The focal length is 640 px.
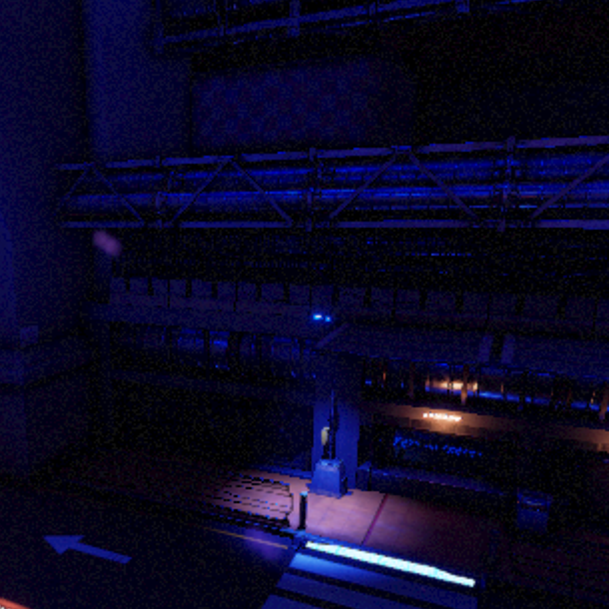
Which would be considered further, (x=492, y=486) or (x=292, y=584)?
(x=492, y=486)

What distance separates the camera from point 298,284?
2125cm

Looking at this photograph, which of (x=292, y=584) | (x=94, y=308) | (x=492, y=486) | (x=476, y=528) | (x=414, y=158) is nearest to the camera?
(x=292, y=584)

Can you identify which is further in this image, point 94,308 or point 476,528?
point 94,308

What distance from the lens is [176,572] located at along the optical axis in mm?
15869

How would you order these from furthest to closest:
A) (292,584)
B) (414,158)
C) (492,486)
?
(492,486) > (414,158) > (292,584)

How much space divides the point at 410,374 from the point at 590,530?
6.56 m

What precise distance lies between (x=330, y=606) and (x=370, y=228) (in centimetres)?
1087

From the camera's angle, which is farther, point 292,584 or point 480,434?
point 480,434

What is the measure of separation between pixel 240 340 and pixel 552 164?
10.4 metres

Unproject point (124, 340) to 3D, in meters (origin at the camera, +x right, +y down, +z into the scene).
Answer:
(-6.91, 1.39, 23.55)

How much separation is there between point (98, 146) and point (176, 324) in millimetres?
7319

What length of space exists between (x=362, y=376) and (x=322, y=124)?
906 cm

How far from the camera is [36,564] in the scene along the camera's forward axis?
51.0ft

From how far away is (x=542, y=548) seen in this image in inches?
660

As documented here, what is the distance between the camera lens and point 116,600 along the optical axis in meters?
14.4

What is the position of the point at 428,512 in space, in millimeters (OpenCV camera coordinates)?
(3620, 6431, 20152)

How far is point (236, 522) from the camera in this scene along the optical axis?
1862 centimetres

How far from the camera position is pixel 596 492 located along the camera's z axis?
20137 millimetres

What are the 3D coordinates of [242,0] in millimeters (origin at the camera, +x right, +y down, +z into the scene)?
(-2341, -10188, 22924)

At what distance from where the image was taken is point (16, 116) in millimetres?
19777

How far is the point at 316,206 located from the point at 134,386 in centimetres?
1028

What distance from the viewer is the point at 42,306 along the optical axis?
839 inches
